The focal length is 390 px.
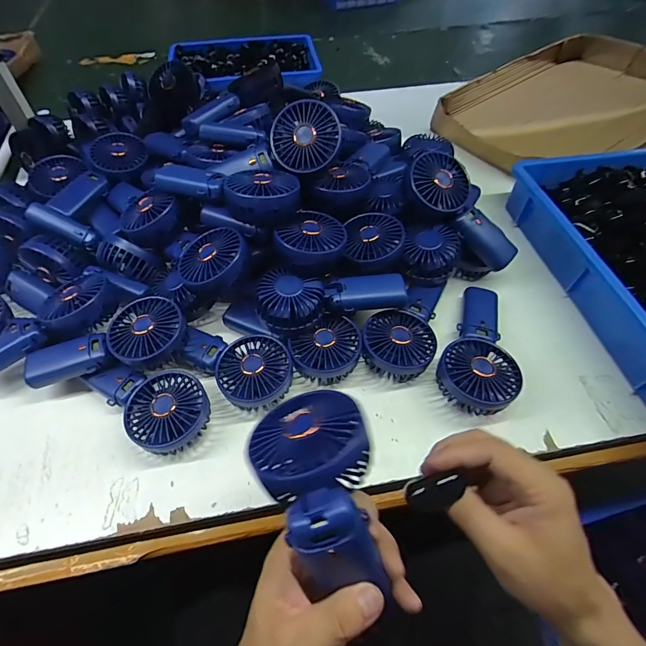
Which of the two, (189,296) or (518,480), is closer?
(518,480)

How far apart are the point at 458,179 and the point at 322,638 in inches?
20.08

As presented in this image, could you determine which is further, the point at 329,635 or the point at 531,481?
the point at 531,481

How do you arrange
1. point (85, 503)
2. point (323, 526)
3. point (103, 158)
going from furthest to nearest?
1. point (103, 158)
2. point (85, 503)
3. point (323, 526)

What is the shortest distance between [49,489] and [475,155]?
869 mm

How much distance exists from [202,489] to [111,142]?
1.772ft

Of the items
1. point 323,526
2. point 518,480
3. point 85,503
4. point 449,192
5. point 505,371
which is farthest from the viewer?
point 449,192

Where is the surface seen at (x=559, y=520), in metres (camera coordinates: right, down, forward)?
(0.147, 0.123, 0.259)

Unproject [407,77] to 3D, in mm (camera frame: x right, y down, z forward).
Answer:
(225, -664, 1049)

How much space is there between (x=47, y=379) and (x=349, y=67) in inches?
44.89

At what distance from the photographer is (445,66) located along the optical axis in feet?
3.623

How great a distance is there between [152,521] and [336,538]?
10.03 inches

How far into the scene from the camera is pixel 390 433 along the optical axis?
0.452 m

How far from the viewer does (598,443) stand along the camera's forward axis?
0.464 m

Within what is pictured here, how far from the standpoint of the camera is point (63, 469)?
0.413 metres

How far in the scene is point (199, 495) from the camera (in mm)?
402

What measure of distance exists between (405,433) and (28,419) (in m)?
0.436

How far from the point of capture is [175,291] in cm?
49.7

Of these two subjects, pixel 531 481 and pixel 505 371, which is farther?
pixel 505 371

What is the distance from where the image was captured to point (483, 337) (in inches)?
19.43

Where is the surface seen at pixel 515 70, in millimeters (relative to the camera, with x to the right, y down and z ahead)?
(466, -620, 968)

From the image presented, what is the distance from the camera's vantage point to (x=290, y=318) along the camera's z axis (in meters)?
0.447

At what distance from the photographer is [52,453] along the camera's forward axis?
16.58 inches
